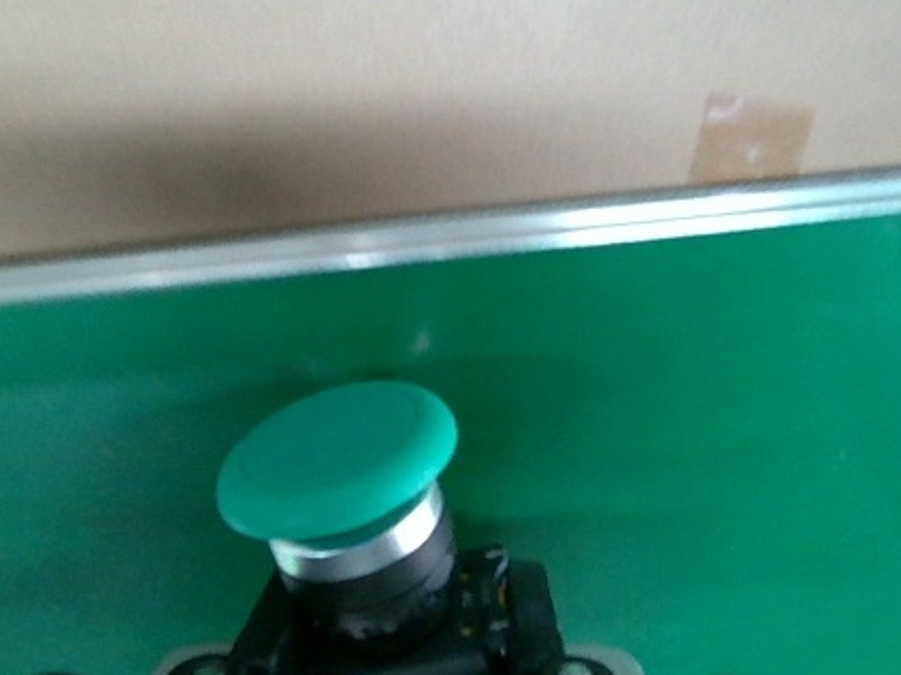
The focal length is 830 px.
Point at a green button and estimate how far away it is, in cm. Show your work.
Position in the image: (348, 454)
Edges: (221, 508), (452, 415)
Apparent span = √((452 − 221)² + (508 − 415)²) = 249 px
True span ≈ 3.9 cm
Distance = focal length × true span / apparent span = 830 × 3.9 / 249 = 13.0 cm
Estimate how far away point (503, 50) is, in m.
0.205
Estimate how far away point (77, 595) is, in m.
0.174
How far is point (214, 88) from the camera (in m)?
0.204
